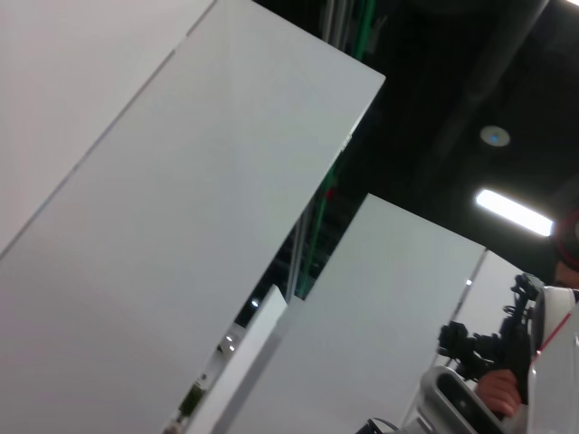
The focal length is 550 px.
Q: Given the spot at x=507, y=25 and the spot at x=348, y=52, return the one farther from the camera.
A: spot at x=348, y=52
Q: What's the depth to the spot at x=119, y=35, in centimeters?
A: 94
Q: Estimate depth: the spot at x=371, y=33. (in centimeters)
A: 331
Q: From the camera's point of view, which is nearer: the spot at x=48, y=353 or the spot at x=235, y=348?
A: spot at x=48, y=353
